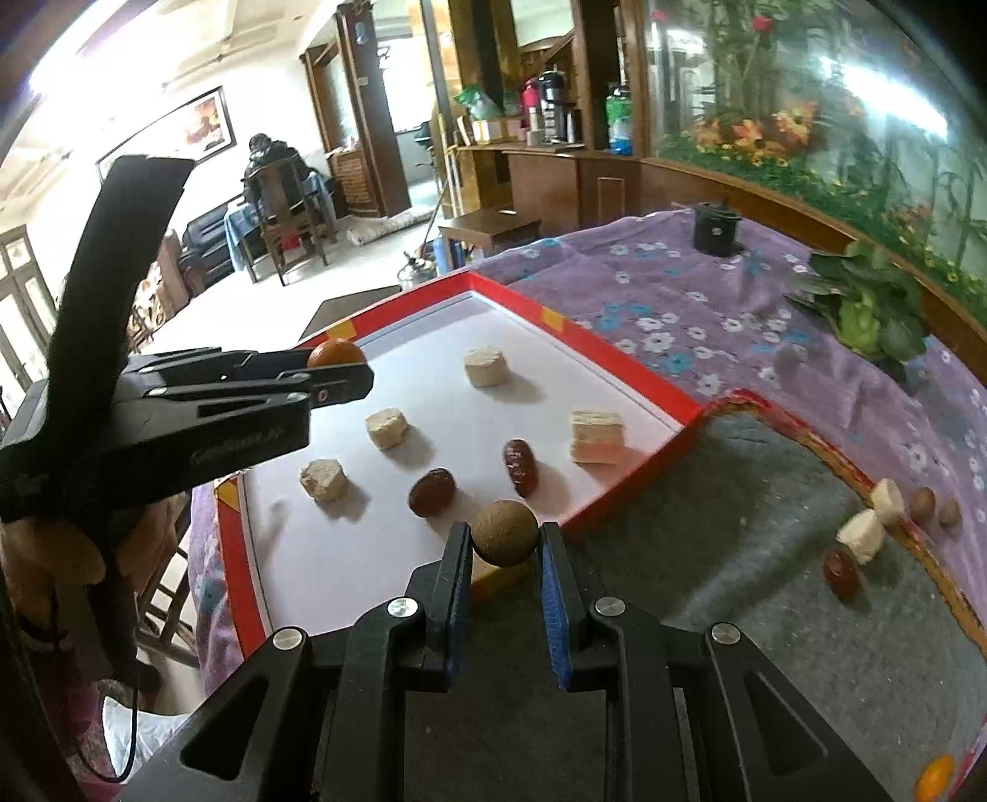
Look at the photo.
Question: Is less or more of the purple flowered cloth located at 710,324 found on the photo's left half than on its right half?
Answer: Less.

Question: For someone facing the lens head-on, which arm, right or left, could reach the purple flowered cloth located at 710,324 without crossing their body?
Answer: Left.

Question: Suppose the picture is shown in a mirror. Does the orange located at 330,352 then appear on the right?
Answer: Yes.

